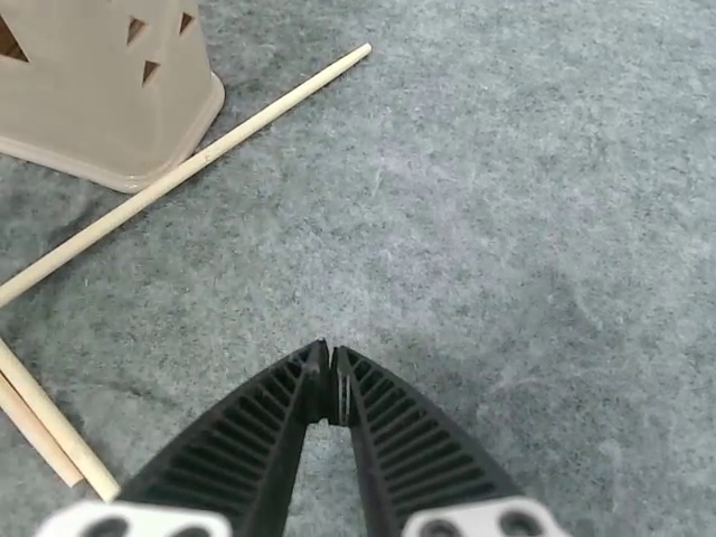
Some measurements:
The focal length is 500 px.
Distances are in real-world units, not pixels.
Q: How far apart, point to point, are point x=133, y=53 and point x=31, y=162? Answer in a sentence.
A: The 3D distance between point x=133, y=53 and point x=31, y=162 comes to 7.8 cm.
Q: How far apart, point to point, are point x=236, y=242 and point x=689, y=113? Answer in a sentence.
A: The 3D distance between point x=236, y=242 and point x=689, y=113 comes to 22.9 cm.
Q: How far apart, point to point, are point x=274, y=195 and point x=624, y=500? Answer in a sentence.
A: The 3D distance between point x=274, y=195 and point x=624, y=500 comes to 17.0 cm.
Q: is the camera less than 26 cm away from point x=31, y=162
A: Yes
